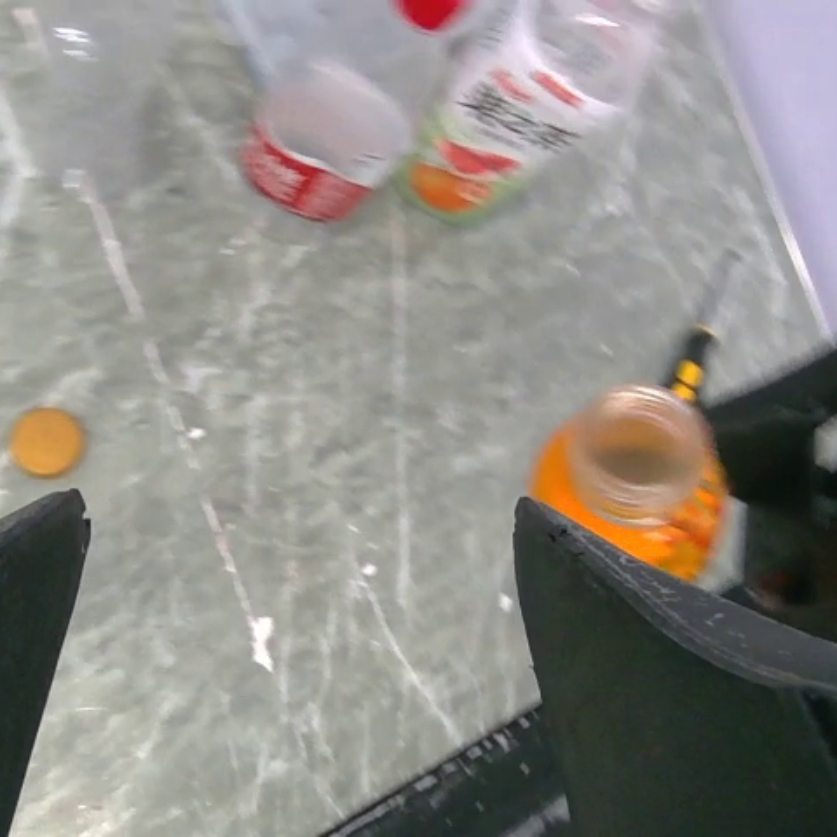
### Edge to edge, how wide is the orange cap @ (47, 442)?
41 mm

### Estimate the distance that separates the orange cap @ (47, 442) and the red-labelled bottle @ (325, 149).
224 mm

